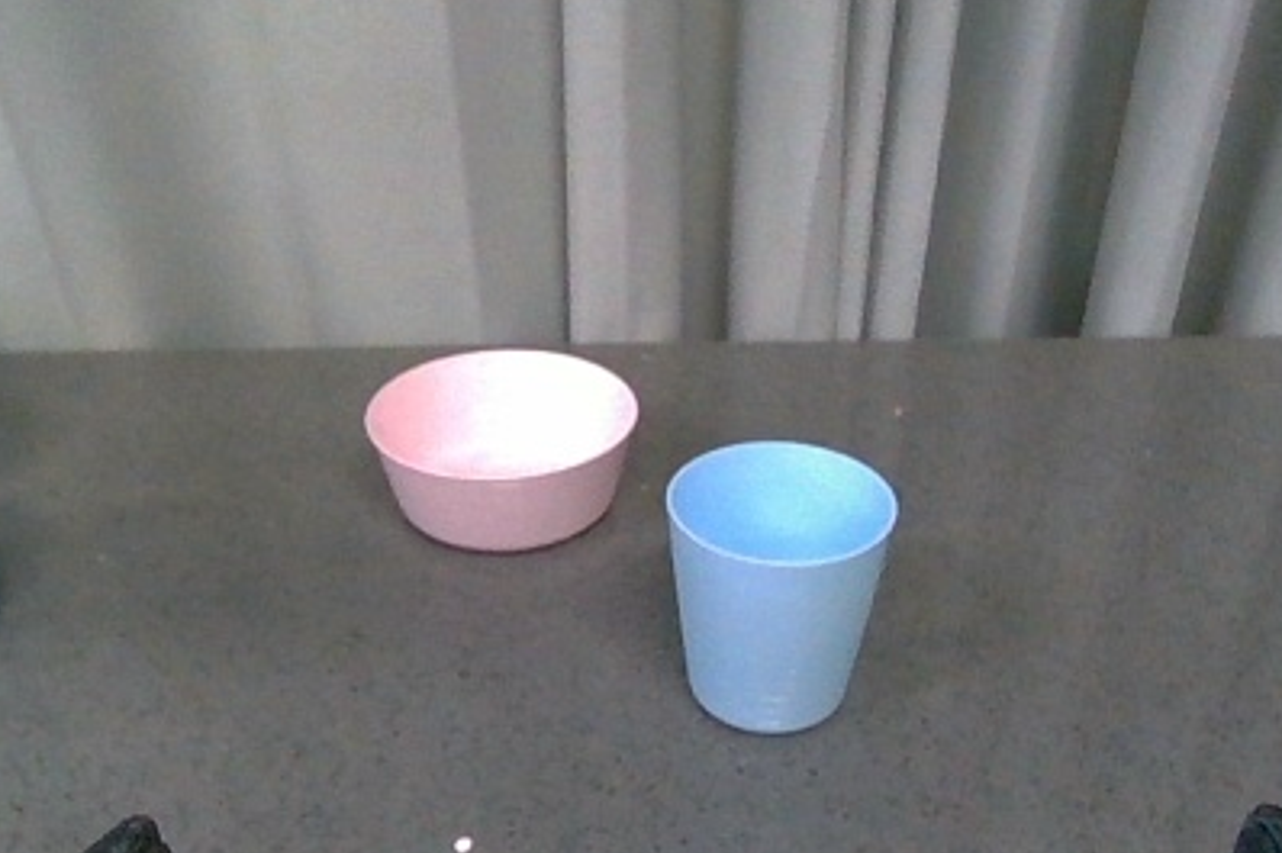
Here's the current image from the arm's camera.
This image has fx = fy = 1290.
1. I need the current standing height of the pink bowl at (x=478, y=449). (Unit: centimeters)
4.4 cm.
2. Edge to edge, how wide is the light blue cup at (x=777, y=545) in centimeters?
6.6 cm.
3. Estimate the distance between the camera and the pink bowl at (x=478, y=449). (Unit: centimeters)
62.3 cm.
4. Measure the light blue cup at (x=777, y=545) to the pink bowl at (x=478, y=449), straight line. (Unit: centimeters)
19.9 cm.
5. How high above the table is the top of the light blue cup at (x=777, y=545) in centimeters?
8.2 cm.
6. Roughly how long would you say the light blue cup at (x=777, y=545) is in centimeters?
10.4 cm.
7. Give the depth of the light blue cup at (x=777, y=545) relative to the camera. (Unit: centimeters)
47.6 cm.
